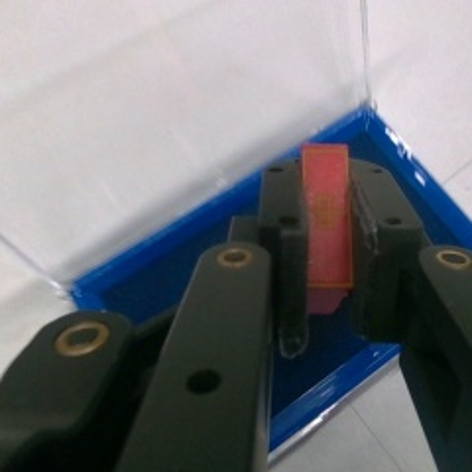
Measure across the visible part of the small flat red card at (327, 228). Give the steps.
Real size: about 4.4 cm
Endpoints: (324, 143), (330, 310)
Size in pixels = sqrt((330 - 324)^2 + (310 - 143)^2) = 167 px
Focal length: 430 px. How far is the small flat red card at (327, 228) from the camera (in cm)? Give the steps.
Distance = focal length * real size / size in pixels = 430 * 4.4 / 167 = 11.3 cm
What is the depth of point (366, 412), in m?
0.148
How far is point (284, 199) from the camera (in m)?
0.097
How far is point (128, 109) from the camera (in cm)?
18.6
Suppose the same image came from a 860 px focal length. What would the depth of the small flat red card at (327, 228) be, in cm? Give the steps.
Distance = focal length * real size / size in pixels = 860 * 4.4 / 167 = 22.7 cm
